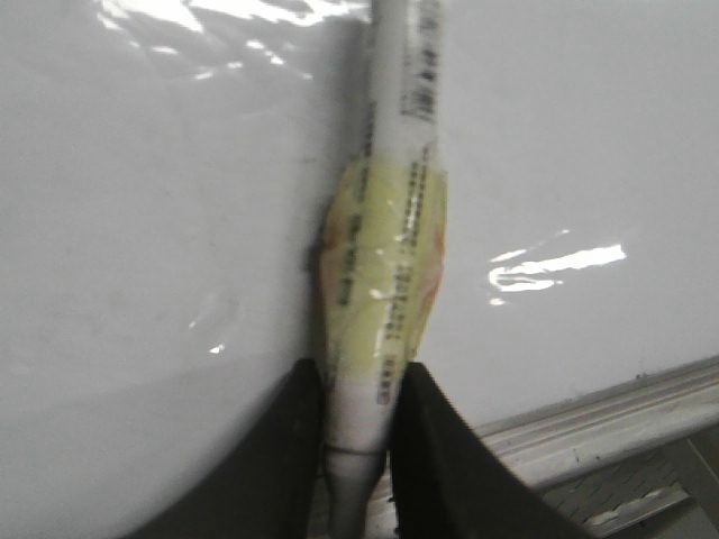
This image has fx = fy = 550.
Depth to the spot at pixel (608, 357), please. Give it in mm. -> 159 millimetres
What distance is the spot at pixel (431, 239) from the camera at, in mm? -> 104 millimetres
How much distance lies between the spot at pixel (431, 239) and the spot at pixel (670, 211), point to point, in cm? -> 10.4 centimetres
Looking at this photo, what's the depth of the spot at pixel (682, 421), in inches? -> 6.3 inches
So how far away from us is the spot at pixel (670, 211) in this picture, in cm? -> 16.9 centimetres
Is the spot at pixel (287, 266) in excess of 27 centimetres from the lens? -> No
